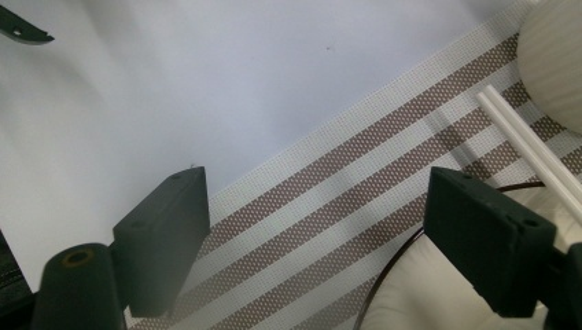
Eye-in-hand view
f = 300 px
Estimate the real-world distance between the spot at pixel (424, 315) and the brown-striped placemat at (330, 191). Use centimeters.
7.6 cm

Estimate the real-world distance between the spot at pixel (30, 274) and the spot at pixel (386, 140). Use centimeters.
21.5 cm

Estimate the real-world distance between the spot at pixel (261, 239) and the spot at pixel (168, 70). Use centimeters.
11.2 cm

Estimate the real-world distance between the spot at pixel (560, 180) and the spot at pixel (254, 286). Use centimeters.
14.9 cm

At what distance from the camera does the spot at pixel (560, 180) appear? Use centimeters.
12.1 cm

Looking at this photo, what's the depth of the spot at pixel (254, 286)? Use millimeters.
162 mm

